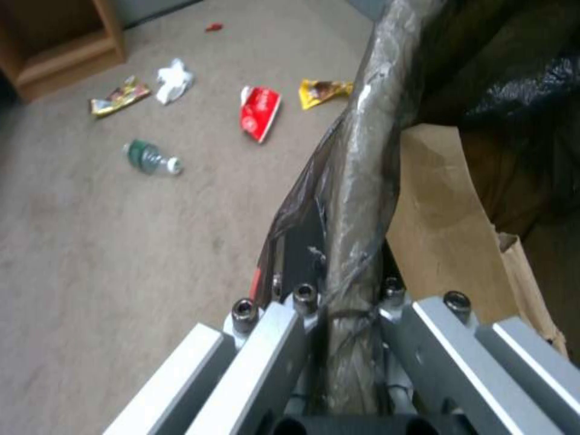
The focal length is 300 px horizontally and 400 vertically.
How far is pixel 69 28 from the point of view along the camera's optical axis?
118.0cm

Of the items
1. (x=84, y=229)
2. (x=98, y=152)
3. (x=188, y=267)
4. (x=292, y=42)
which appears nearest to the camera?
(x=188, y=267)

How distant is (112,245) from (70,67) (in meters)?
0.787

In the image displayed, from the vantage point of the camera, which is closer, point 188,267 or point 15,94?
point 188,267

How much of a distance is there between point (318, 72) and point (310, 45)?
14.9cm

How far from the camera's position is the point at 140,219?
2.397 feet

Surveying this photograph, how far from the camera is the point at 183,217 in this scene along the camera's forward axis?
717 mm

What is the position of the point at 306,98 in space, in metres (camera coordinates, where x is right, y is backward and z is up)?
(0.048, -0.856, 0.269)

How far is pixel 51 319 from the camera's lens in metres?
0.611

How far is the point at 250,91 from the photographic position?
2.763ft

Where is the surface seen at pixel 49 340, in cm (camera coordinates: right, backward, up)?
(-48.3, -58.6, -17.8)

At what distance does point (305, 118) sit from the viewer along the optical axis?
83.4cm

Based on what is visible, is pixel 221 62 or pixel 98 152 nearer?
pixel 98 152

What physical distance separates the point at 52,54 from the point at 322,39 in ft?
3.474

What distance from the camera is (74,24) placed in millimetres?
1182

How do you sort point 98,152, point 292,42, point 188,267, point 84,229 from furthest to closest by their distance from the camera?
point 292,42, point 98,152, point 84,229, point 188,267

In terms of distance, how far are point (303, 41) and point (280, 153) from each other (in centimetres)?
45.8

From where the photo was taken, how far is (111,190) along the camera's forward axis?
0.800 metres

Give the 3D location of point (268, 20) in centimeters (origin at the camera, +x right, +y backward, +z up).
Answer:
(-8.7, -120.1, 61.7)

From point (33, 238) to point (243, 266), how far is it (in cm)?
56.9

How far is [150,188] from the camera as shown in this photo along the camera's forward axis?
784 millimetres

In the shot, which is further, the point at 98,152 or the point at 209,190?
the point at 98,152

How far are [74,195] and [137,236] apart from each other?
269 millimetres
